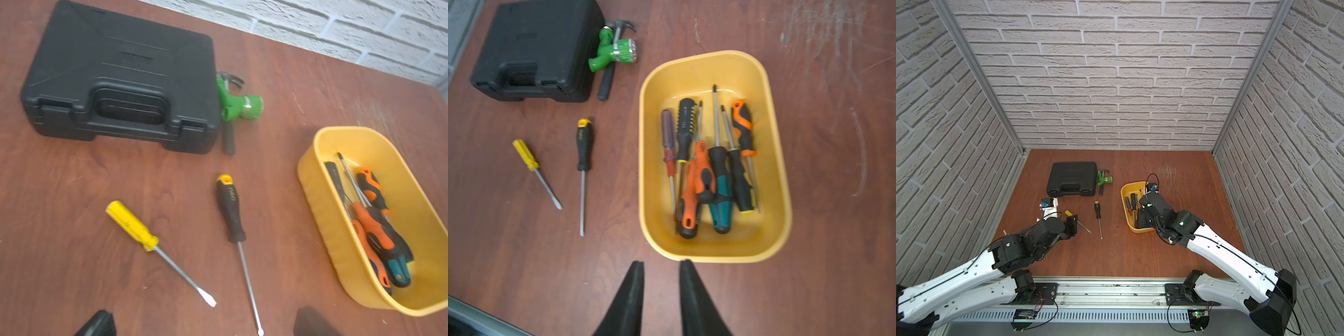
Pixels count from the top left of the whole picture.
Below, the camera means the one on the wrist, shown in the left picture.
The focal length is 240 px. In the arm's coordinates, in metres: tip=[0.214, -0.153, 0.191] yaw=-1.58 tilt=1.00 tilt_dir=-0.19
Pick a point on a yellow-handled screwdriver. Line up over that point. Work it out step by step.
Yellow-handled screwdriver: at (132, 227)
Spot straight below the gripper: (160, 318)
Offset right in the image ≈ -0.042 m
Offset up in the image ≈ 0.087 m
Image right, in the arm's axes = (cos(yaw), sin(yaw)) = (cos(-1.58), sin(-1.58)) = (-0.009, -1.000)
Image up, in the arm's axes = (-sin(yaw), cos(yaw)) = (1.000, -0.009)
Move = offset right × image right + offset up × image up = -0.042 × (-0.009, -1.000) + 0.087 × (1.000, -0.009) = (0.087, 0.041) m
New position = tip + move = (0.214, -0.153) + (0.087, 0.041) = (0.301, -0.112) m
Distance to move = √(0.087² + 0.041²) = 0.096 m
Already lined up (within 0.02 m)? 0.096 ≥ 0.02, so no
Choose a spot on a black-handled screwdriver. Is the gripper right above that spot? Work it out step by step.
Black-handled screwdriver: at (231, 211)
Spot straight below the gripper: (160, 318)
Offset right in the image ≈ 0.080 m
Offset up in the image ≈ 0.115 m
Image right, in the arm's axes = (cos(yaw), sin(yaw)) = (cos(-1.58), sin(-1.58)) = (-0.009, -1.000)
Image up, in the arm's axes = (-sin(yaw), cos(yaw)) = (1.000, -0.009)
Move = offset right × image right + offset up × image up = 0.080 × (-0.009, -1.000) + 0.115 × (1.000, -0.009) = (0.114, -0.081) m
New position = tip + move = (0.214, -0.153) + (0.114, -0.081) = (0.328, -0.234) m
Distance to move = √(0.114² + (-0.081)²) = 0.140 m
Lined up (within 0.02 m)? 0.140 ≥ 0.02, so no
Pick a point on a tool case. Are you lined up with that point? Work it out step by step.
Tool case: at (122, 72)
Spot straight below the gripper: (160, 318)
Offset right in the image ≈ -0.078 m
Offset up in the image ≈ 0.261 m
Image right, in the arm's axes = (cos(yaw), sin(yaw)) = (cos(-1.58), sin(-1.58)) = (-0.009, -1.000)
Image up, in the arm's axes = (-sin(yaw), cos(yaw)) = (1.000, -0.009)
Move = offset right × image right + offset up × image up = -0.078 × (-0.009, -1.000) + 0.261 × (1.000, -0.009) = (0.262, 0.076) m
New position = tip + move = (0.214, -0.153) + (0.262, 0.076) = (0.476, -0.077) m
Distance to move = √(0.262² + 0.076²) = 0.273 m
Lined up (within 0.02 m)? 0.273 ≥ 0.02, so no
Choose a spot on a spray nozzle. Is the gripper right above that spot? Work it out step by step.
Spray nozzle: at (234, 104)
Spot straight below the gripper: (160, 318)
Offset right in the image ≈ 0.084 m
Offset up in the image ≈ 0.275 m
Image right, in the arm's axes = (cos(yaw), sin(yaw)) = (cos(-1.58), sin(-1.58)) = (-0.009, -1.000)
Image up, in the arm's axes = (-sin(yaw), cos(yaw)) = (1.000, -0.009)
Move = offset right × image right + offset up × image up = 0.084 × (-0.009, -1.000) + 0.275 × (1.000, -0.009) = (0.274, -0.086) m
New position = tip + move = (0.214, -0.153) + (0.274, -0.086) = (0.488, -0.239) m
Distance to move = √(0.274² + (-0.086)²) = 0.287 m
Lined up (within 0.02 m)? 0.287 ≥ 0.02, so no
